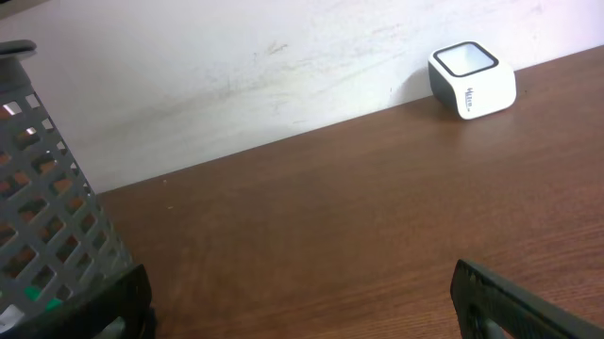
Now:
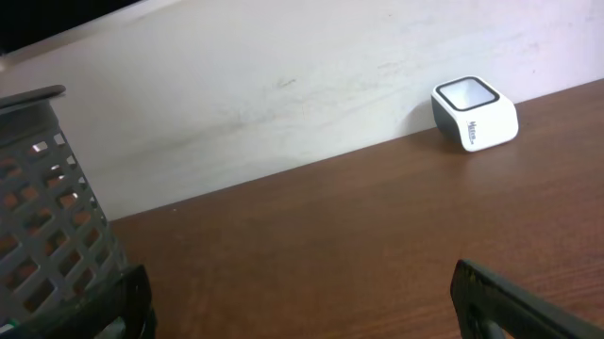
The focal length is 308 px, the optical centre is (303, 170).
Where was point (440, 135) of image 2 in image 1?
[436, 103]
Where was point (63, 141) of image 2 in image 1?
[37, 102]
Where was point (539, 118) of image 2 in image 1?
[538, 85]
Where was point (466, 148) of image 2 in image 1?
[462, 116]
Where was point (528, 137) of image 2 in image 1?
[525, 105]
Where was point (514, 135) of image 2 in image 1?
[512, 102]
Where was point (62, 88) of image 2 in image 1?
[33, 45]
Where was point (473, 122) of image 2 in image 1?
[470, 89]
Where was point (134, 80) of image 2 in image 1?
[117, 44]
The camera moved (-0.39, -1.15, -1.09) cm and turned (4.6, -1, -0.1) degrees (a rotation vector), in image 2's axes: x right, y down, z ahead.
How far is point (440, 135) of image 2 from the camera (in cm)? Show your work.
In image 1: (436, 103)
Lens distortion: small
With the camera's turn undone = (436, 103) rotated by (-4.6, 1, 0.1) degrees = (441, 128)
Disparity in y = 128 - 135 = -7 px, too small to triangulate
Estimated depth ≈ 58.0 cm
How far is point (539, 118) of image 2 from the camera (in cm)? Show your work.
In image 1: (538, 85)
Lens distortion: small
With the camera's turn undone = (538, 85) rotated by (-4.6, 1, 0.1) degrees = (542, 111)
Disparity in y = 111 - 118 = -7 px, too small to triangulate
Estimated depth ≈ 52.0 cm
